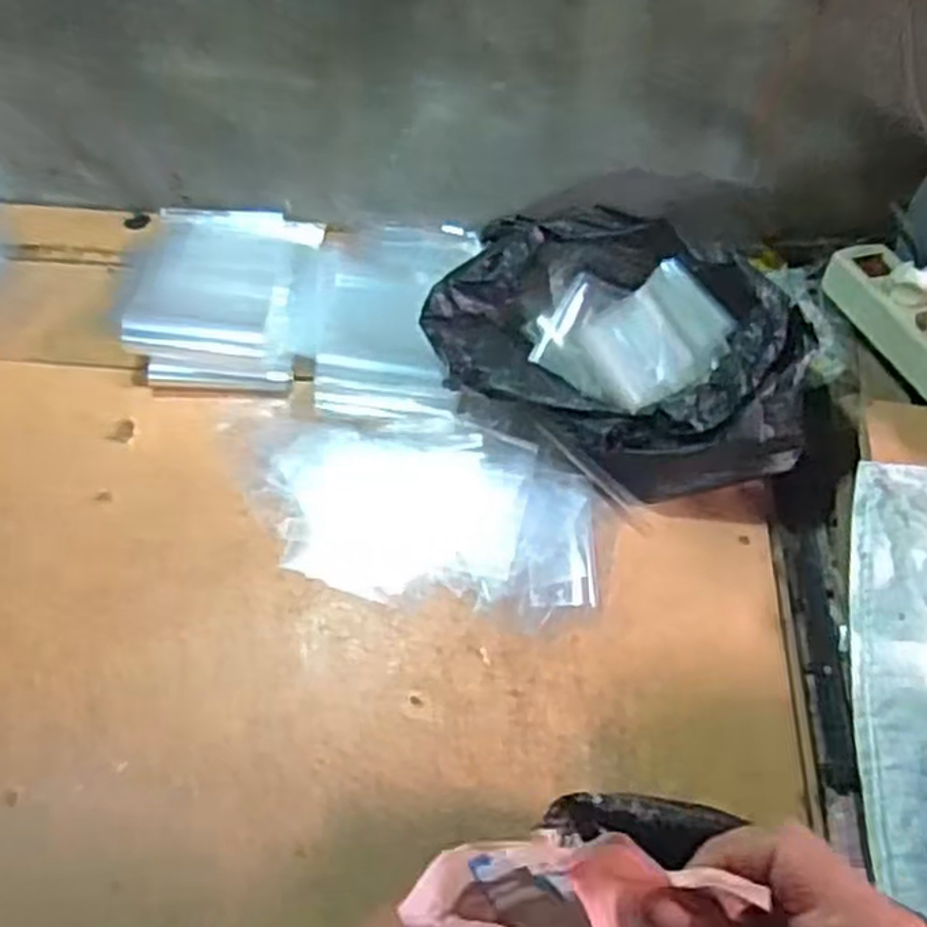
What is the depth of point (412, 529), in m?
0.682
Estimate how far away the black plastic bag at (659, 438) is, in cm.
72.2
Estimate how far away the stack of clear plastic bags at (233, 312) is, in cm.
80.9
